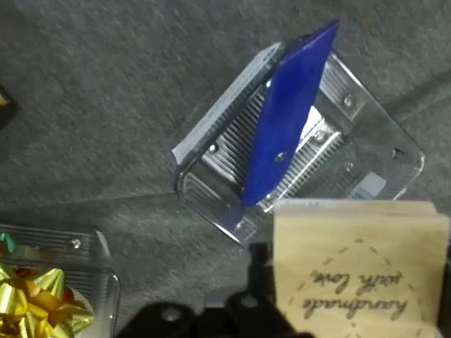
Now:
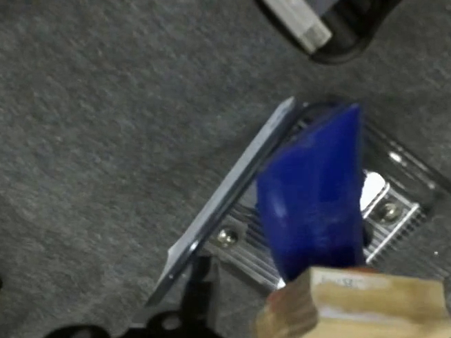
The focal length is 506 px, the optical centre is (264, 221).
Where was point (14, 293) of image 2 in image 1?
[21, 122]
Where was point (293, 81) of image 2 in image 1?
[278, 23]
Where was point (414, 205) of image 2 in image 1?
[337, 133]
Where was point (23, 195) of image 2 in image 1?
[64, 43]
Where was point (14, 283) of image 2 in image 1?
[25, 115]
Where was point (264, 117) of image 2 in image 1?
[253, 39]
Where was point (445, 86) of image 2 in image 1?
[365, 55]
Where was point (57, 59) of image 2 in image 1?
out of view
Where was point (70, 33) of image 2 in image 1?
out of view
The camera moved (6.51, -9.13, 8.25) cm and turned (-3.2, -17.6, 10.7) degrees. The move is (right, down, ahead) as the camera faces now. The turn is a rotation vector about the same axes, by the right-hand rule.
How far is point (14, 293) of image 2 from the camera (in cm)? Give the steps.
Same point in image 1: (21, 122)
Lens distortion: small
Corrected for the turn = (21, 122) rotated by (3.2, 17.6, -10.7) degrees = (175, 132)
Disparity in x = 175 − 14 = 161 px
Pixels from centre = 175 − 264 = -89 px
Depth = (focal length × move right − pixels from centre × move ahead) / disparity = (506 × 6.51 − (-89) × 8.25) / 161 = (3294.06 − (-734.25)) / 161 = 4028.31 / 161 = 25.0 cm
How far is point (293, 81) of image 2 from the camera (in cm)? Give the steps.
Same point in image 1: (278, 23)
Lens distortion: small
Corrected for the turn = (278, 23) rotated by (3.2, 17.6, -10.7) degrees = (398, -35)
Disparity in y = -35 − 81 = -116 px
Pixels from centre = -35 − 221 = -256 px
Depth = (focal length × move down − pixels from centre × move ahead) / disparity = (506 × (-9.13) − (-256) × 8.25) / (-116) = (-4619.78 − (-2112)) / (-116) = -2507.78 / (-116) = 21.6 cm
